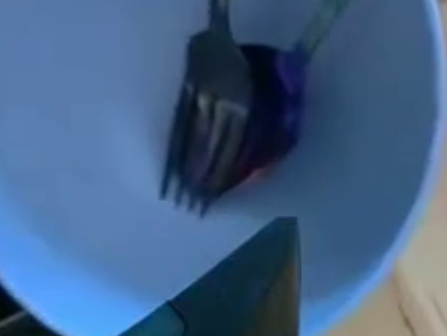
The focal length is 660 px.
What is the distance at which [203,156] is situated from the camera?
0.754ft

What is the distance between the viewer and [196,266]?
0.228 m

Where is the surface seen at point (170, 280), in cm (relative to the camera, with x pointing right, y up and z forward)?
(-1.5, -3.6, 22.2)

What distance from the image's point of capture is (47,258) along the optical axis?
0.215m

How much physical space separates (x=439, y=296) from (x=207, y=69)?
4.41 inches

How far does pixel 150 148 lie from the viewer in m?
0.246

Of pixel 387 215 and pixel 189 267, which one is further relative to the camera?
pixel 189 267

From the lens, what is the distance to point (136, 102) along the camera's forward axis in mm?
247

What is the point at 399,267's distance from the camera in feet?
0.752

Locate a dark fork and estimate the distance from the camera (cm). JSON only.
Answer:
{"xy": [215, 84], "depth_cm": 22.0}

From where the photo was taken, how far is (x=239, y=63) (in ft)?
0.711

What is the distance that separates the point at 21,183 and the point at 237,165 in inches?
2.66

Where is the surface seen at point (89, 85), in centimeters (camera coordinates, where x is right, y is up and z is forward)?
(-4.4, 2.9, 24.1)

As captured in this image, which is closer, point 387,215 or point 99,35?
point 387,215

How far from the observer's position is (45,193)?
0.744ft

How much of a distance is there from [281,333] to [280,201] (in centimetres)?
13.8

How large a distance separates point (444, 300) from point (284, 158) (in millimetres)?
75
